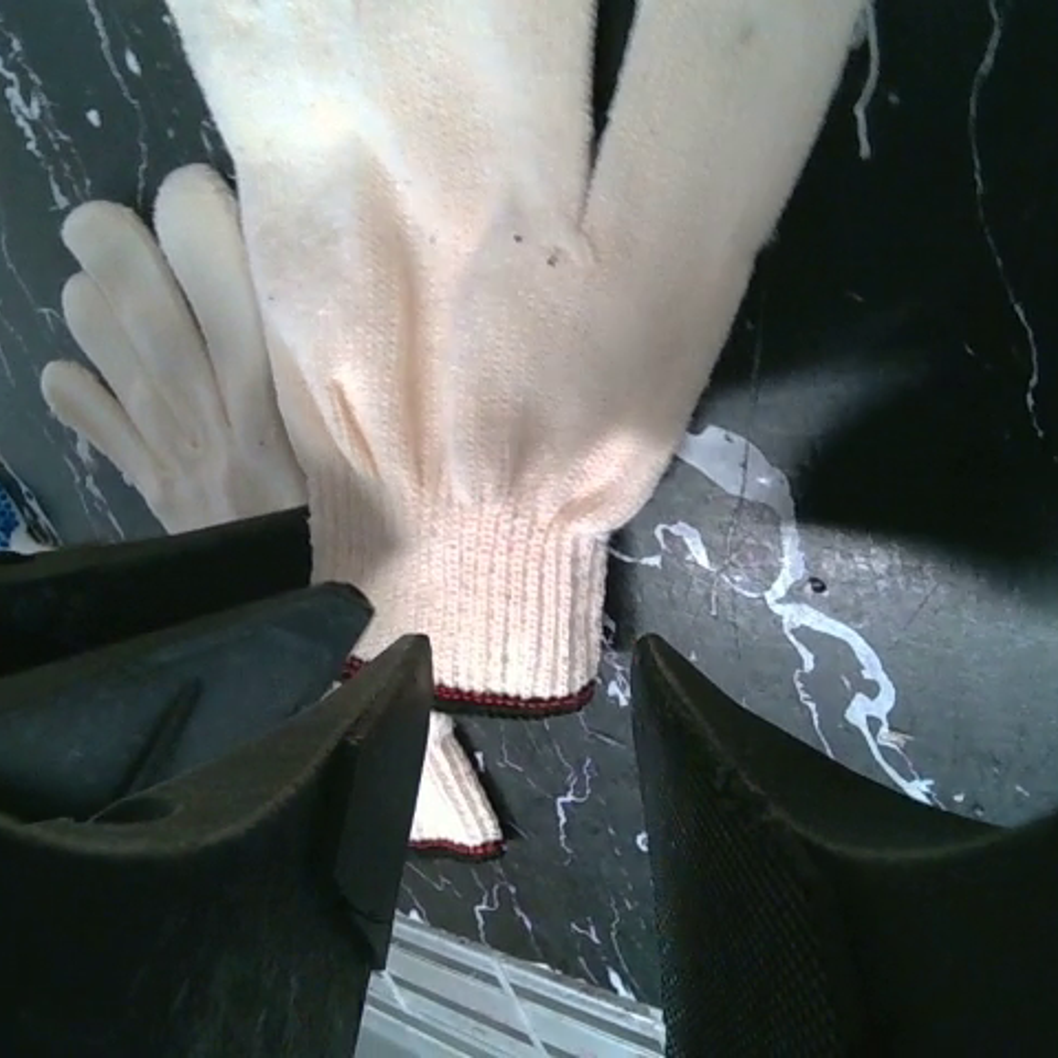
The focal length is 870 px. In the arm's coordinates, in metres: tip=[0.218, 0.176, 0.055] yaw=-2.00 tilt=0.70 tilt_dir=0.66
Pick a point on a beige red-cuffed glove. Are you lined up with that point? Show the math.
Beige red-cuffed glove: at (159, 309)
Spot straight below the gripper: (655, 549)
Gap right in the picture: about -0.151 m
Gap up in the picture: about 0.024 m
Picture right, in the arm's axes = (cos(yaw), sin(yaw)) = (cos(-2.00), sin(-2.00)) = (-0.416, -0.909)
Picture up, in the arm's axes = (-sin(yaw), cos(yaw)) = (0.909, -0.416)
Move = gap right * picture right + gap up * picture up = -0.151 * (-0.416, -0.909) + 0.024 * (0.909, -0.416) = (0.085, 0.127) m
Goal = tip + move = (0.218, 0.176) + (0.085, 0.127) = (0.303, 0.303) m
Distance to move = sqrt(0.085^2 + 0.127^2) = 0.153 m
Lined up (within 0.02 m)? 0.153 >= 0.02, so no
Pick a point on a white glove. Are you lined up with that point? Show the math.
White glove: at (497, 307)
Spot straight below the gripper: (655, 549)
Gap right in the picture: about -0.028 m
Gap up in the picture: about 0.049 m
Picture right, in the arm's axes = (cos(yaw), sin(yaw)) = (cos(-2.00), sin(-2.00)) = (-0.416, -0.909)
Picture up, in the arm's axes = (-sin(yaw), cos(yaw)) = (0.909, -0.416)
Move = gap right * picture right + gap up * picture up = -0.028 * (-0.416, -0.909) + 0.049 * (0.909, -0.416) = (0.056, 0.005) m
Goal = tip + move = (0.218, 0.176) + (0.056, 0.005) = (0.274, 0.181) m
Distance to move = sqrt(0.056^2 + 0.005^2) = 0.056 m
Lined up (within 0.02 m)? 0.056 >= 0.02, so no
